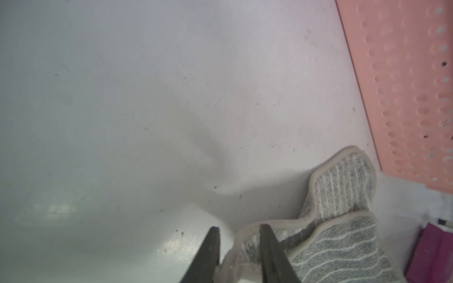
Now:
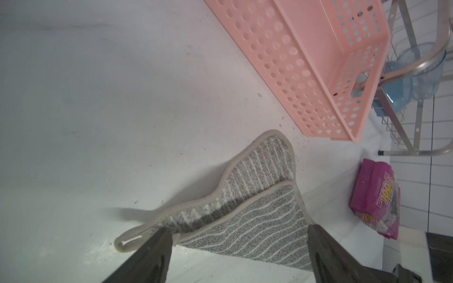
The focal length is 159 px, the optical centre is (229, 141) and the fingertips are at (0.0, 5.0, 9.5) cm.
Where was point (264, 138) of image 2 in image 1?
[346, 153]
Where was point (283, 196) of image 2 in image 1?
[362, 230]
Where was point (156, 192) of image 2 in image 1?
[237, 182]
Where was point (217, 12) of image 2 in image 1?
[345, 11]
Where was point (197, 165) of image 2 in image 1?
[283, 165]
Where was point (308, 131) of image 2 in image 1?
[394, 169]
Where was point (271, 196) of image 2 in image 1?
[346, 227]
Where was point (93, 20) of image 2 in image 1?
out of view
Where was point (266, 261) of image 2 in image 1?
out of view
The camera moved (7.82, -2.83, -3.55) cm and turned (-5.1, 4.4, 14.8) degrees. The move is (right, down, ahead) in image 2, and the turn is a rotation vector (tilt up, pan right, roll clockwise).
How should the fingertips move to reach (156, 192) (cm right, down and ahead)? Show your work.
Same point in image 1: (237, 182)
Lens distortion: small
Without the rotation = (237, 182) rotated by (5.1, -4.4, -14.8) degrees = (233, 165)
Parallax in x = 233 − 156 = 77 px
Pixels from centre = 233 − 229 = 4 px
Depth = (focal length × move right − pixels from centre × move ahead) ÷ parallax = (159 × 7.82 − 4 × (-3.55)) ÷ 77 = (1243.38 − (-14.2)) ÷ 77 = 1257.58 ÷ 77 = 16.3 cm
Right of the camera ≈ -7.5 cm
Down from the camera ≈ 4.9 cm
From the fingertips = (right, down, depth) − fingertips = (-7.5, 4.9, 16.3) − (0.0, 5.0, 9.5) = (-7.5, -0.1, 6.8) cm
Would closing now pinch that exact spot? no
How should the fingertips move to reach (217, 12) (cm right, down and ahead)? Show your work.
Same point in image 1: (345, 11)
Lens distortion: small
Without the rotation = (345, 11) rotated by (5.1, -4.4, -14.8) degrees = (297, -33)
Parallax in x = 297 − 217 = 80 px
Pixels from centre = 297 − 229 = 68 px
Depth = (focal length × move right − pixels from centre × move ahead) ÷ parallax = (159 × 7.82 − 68 × (-3.55)) ÷ 80 = (1243.38 − (-241.4)) ÷ 80 = 1484.78 ÷ 80 = 18.6 cm
Right of the camera ≈ -1.5 cm
Down from the camera ≈ -14.2 cm
From the fingertips = (right, down, depth) − fingertips = (-1.5, -14.2, 18.6) − (0.0, 5.0, 9.5) = (-1.5, -19.2, 9.1) cm
Would closing now pinch that exact spot? no
